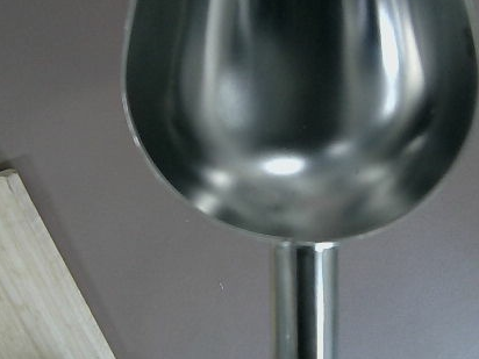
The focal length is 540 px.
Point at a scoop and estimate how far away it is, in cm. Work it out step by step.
Pixel: (301, 65)
Edges: (161, 175), (442, 175)
Span in pixels = 442 − 161 = 281 px
True span ≈ 7.0 cm
Depth = focal length × true span ÷ span in pixels = 540 × 7.0 ÷ 281 = 13.5 cm
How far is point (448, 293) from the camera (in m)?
0.390
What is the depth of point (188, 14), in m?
0.129
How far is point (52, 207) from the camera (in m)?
0.354
